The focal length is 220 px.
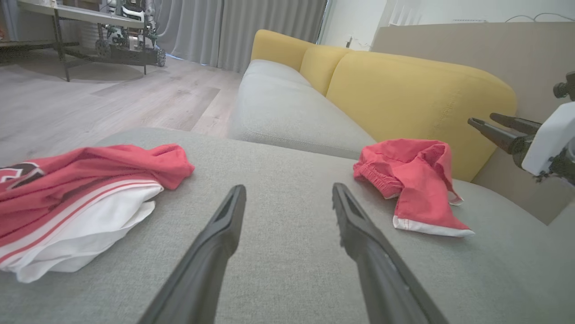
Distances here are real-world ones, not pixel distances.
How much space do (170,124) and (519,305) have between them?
4.802 feet

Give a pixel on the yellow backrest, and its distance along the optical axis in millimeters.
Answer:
[404,90], 832 millimeters

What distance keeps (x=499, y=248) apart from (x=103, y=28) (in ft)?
10.888

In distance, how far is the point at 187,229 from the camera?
0.807 feet

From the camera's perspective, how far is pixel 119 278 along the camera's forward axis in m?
0.188

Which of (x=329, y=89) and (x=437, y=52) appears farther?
(x=329, y=89)

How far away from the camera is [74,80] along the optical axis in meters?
1.513

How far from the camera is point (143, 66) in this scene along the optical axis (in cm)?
225.3

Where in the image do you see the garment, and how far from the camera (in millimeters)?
[413, 180], 343 millimeters

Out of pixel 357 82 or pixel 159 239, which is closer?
pixel 159 239

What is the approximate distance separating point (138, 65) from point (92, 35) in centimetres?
70.9

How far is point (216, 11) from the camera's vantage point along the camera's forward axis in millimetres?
3028

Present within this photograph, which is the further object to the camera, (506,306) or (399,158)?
(399,158)

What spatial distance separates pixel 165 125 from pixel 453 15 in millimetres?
1811

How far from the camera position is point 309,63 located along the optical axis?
7.318 ft

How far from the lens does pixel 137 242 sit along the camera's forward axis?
21.8 cm

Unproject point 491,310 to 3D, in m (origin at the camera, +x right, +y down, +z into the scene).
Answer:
(0.252, 0.189, 0.250)

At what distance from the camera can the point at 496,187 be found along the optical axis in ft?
2.346

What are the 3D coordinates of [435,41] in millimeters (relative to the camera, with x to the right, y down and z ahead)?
(769, -585, 1099)
